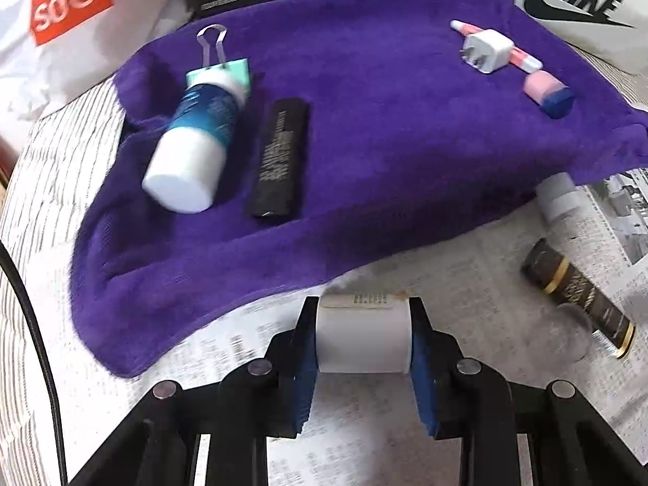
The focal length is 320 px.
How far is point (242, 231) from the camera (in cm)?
14.1
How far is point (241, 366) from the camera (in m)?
0.077
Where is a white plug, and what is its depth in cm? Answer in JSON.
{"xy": [487, 49], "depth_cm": 19.4}
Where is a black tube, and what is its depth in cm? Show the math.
Pixel: (279, 161)
Edge pixels: (259, 154), (304, 163)
Size in pixels = sqrt((304 - 259)**2 + (163 - 154)**2) = 46 px
True size ~ 2.3 cm
Distance = focal length * true size / size in pixels = 320 * 2.3 / 46 = 16.0 cm
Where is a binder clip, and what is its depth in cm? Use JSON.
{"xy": [220, 54], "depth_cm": 17.0}
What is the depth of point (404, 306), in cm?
10.3
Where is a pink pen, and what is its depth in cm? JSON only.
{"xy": [518, 60], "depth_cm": 21.3}
